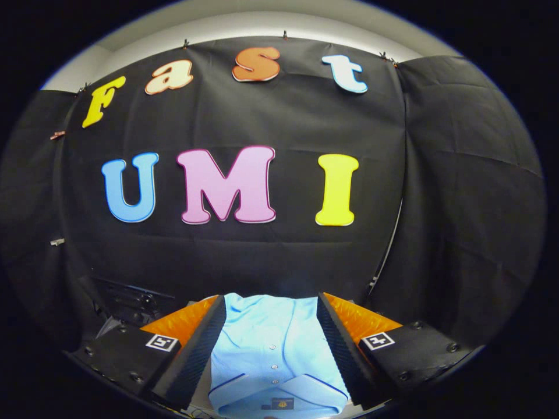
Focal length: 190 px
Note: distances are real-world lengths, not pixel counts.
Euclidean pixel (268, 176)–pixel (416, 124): 726 millimetres
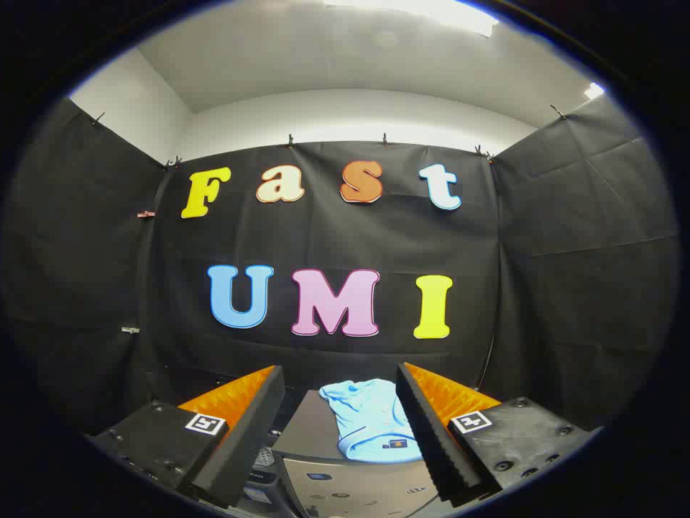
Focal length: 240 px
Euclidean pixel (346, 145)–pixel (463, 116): 1111 millimetres
